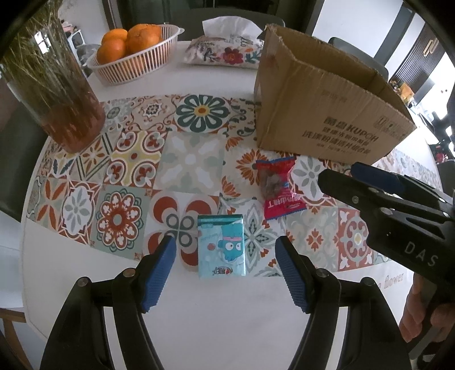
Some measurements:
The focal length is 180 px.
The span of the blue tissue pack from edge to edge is 2 inches.
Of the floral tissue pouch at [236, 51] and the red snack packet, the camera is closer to the red snack packet.
